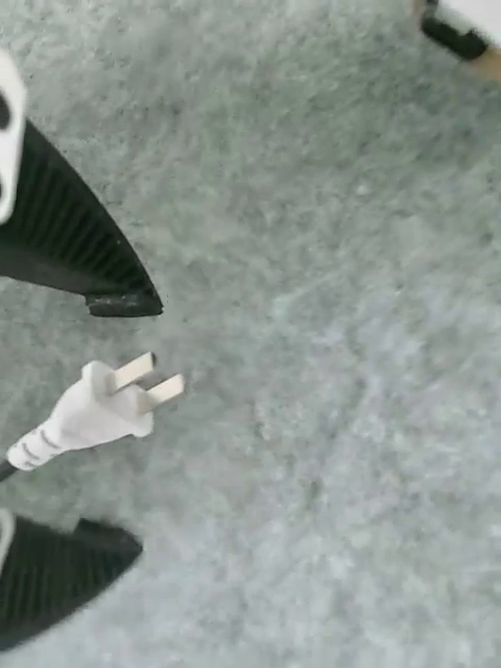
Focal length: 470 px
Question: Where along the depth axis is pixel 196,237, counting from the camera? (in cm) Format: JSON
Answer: {"value_cm": 14.6}

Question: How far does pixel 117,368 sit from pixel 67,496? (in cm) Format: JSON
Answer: {"value_cm": 4.3}

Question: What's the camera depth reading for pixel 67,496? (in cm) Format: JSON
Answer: {"value_cm": 15.0}

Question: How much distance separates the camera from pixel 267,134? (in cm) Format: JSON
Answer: {"value_cm": 14.2}

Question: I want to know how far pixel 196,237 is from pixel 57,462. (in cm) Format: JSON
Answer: {"value_cm": 8.5}

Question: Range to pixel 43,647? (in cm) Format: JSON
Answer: {"value_cm": 14.5}

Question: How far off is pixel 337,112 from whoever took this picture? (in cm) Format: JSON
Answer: {"value_cm": 13.6}

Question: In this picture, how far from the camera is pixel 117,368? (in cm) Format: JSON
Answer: {"value_cm": 14.9}

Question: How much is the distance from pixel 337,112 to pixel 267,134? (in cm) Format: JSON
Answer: {"value_cm": 2.1}

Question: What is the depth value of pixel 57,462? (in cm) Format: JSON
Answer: {"value_cm": 15.3}

